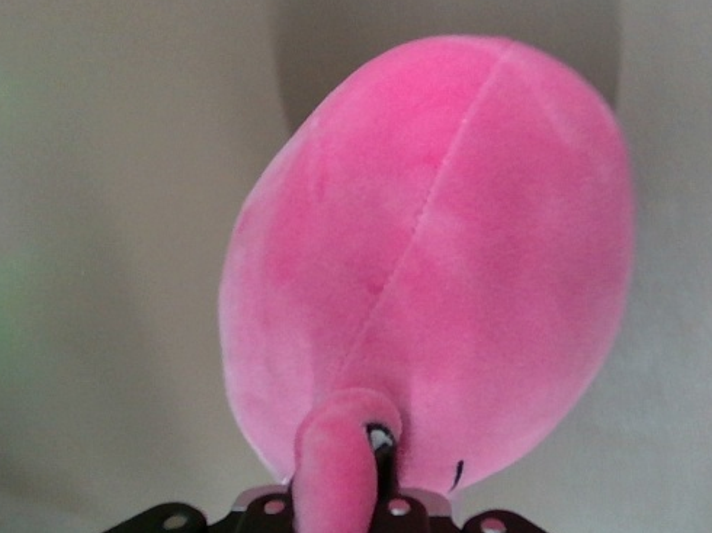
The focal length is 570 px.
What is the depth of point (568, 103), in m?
0.18
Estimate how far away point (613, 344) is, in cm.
28.6
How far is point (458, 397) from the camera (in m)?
0.16
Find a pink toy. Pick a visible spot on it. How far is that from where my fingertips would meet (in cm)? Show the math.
Where the fingertips would meet: pixel (350, 490), depth ≈ 16.4 cm
Pink toy: pixel (429, 267), depth ≈ 16.0 cm
Forward = object depth − fingertip depth = 16.0 − 16.4 = -0.4 cm
Right of the fingertips ≈ 2.3 cm
Down from the fingertips ≈ -6.5 cm
Total distance = √(forward² + right² + down²) = √((-0.4)² + 2.3² + (-6.5)²) = 6.9 cm
